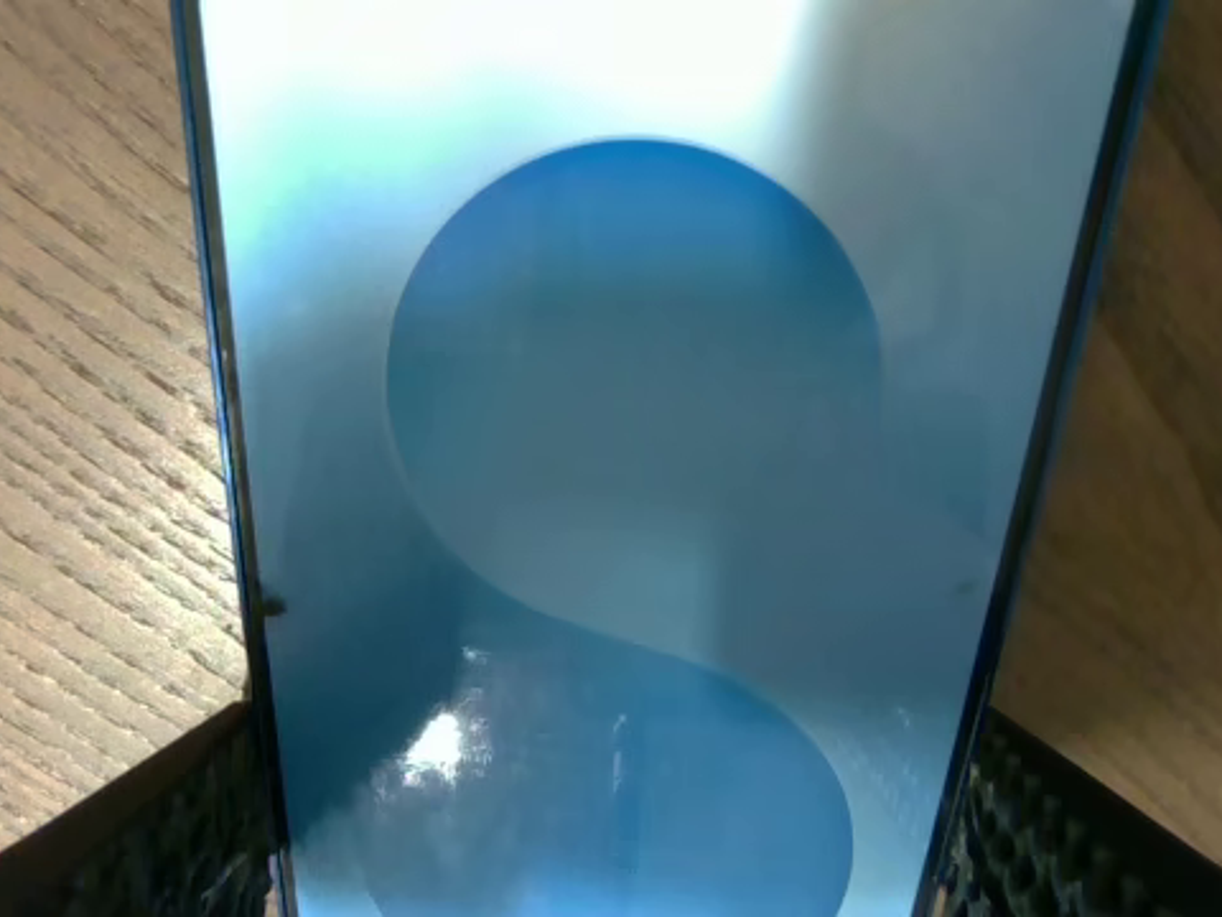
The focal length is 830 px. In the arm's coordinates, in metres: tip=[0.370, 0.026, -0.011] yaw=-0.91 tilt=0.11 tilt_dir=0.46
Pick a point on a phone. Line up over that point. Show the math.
Phone: at (650, 253)
Spot straight below the gripper: (611, 752)
Offset right in the image ≈ 0.003 m
Offset up in the image ≈ 0.056 m
Image right, in the arm's axes = (cos(yaw), sin(yaw)) = (cos(-0.91), sin(-0.91)) = (0.614, -0.790)
Image up, in the arm's axes = (-sin(yaw), cos(yaw)) = (0.790, 0.614)
Move = offset right × image right + offset up × image up = 0.003 × (0.614, -0.790) + 0.056 × (0.790, 0.614) = (0.046, 0.032) m
Target = tip + move = (0.370, 0.026) + (0.046, 0.032) = (0.416, 0.058) m
Length of the move = √(0.046² + 0.032²) = 0.056 m
Already lined up (within 0.02 m)? 0.056 ≥ 0.02, so no
